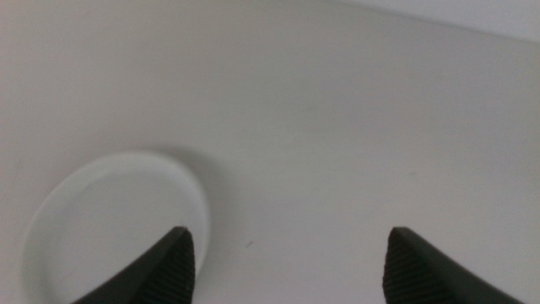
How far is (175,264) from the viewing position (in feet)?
0.322

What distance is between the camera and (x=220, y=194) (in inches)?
16.39

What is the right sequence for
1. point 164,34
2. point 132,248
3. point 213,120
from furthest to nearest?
point 164,34 > point 213,120 > point 132,248

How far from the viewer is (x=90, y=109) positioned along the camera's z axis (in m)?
0.490

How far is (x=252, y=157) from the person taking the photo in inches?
17.05

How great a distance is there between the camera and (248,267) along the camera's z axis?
378 millimetres

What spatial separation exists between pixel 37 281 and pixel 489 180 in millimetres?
466

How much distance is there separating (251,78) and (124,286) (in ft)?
1.384

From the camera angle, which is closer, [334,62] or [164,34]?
[334,62]

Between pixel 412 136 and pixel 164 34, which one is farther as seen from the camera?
pixel 164 34

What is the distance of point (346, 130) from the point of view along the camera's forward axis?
43.6cm

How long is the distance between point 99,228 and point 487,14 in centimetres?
51.3

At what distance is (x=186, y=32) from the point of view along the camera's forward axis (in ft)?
1.747

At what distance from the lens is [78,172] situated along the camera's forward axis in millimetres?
440

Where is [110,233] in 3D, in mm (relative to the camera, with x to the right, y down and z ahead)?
(-162, 84, 403)

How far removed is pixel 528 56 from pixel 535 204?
7.61 inches

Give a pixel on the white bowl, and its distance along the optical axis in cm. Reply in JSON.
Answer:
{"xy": [118, 224], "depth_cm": 40.7}

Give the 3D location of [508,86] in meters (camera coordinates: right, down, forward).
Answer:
(0.282, -0.078, 0.442)
